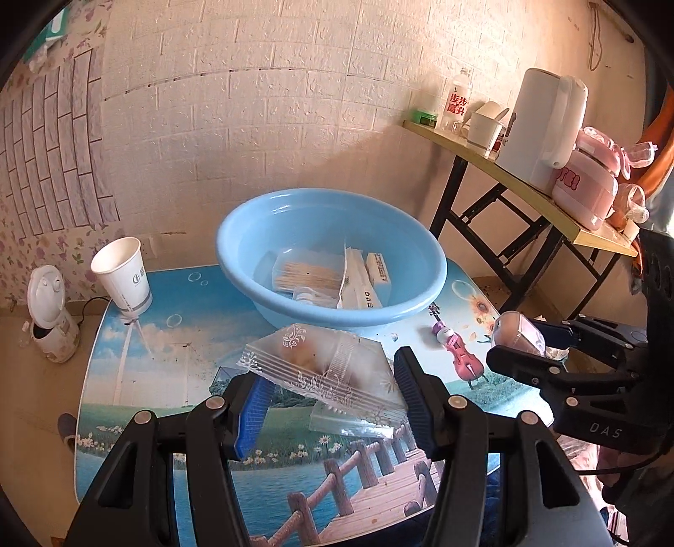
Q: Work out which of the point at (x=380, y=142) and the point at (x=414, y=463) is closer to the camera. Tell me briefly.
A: The point at (x=414, y=463) is the nearer one.
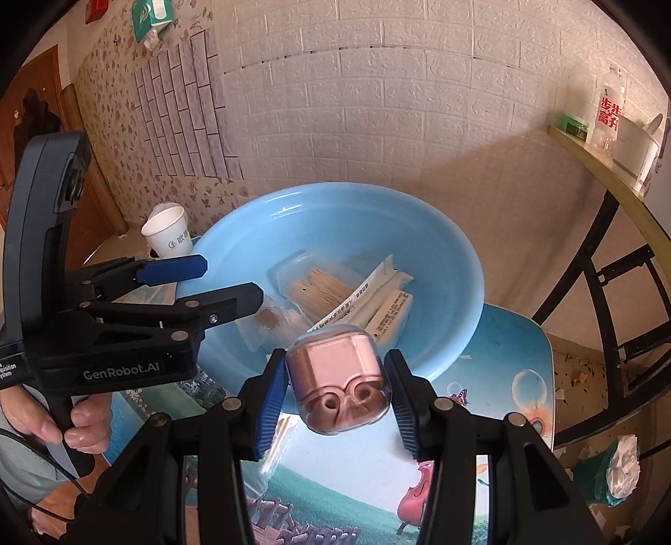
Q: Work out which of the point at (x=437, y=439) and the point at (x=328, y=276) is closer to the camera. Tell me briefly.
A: The point at (x=437, y=439) is the nearer one.
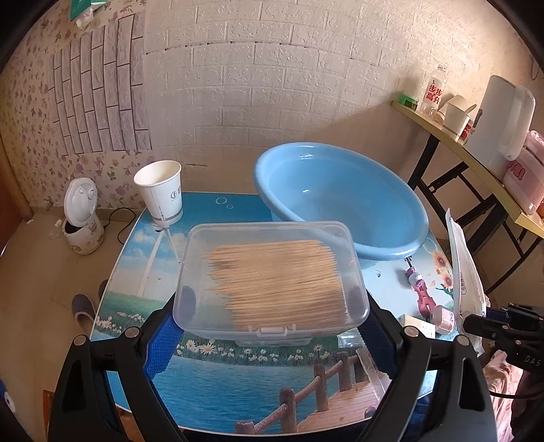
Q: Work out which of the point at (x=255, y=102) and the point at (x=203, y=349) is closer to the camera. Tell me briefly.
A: The point at (x=203, y=349) is the nearer one.
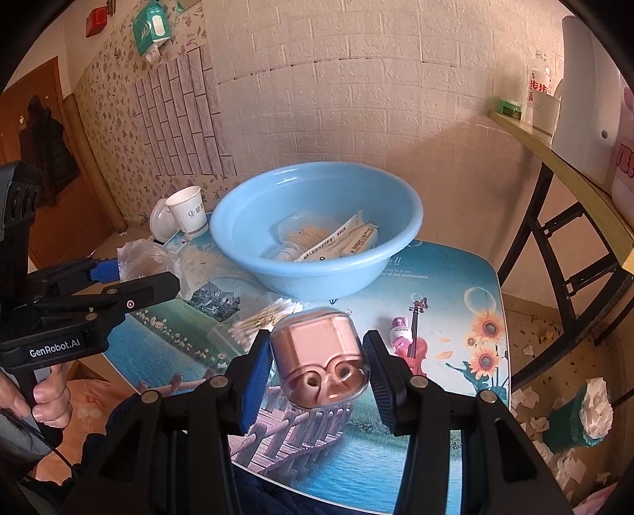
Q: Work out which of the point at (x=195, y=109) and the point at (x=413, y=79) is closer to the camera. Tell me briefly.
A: The point at (x=413, y=79) is the nearer one.
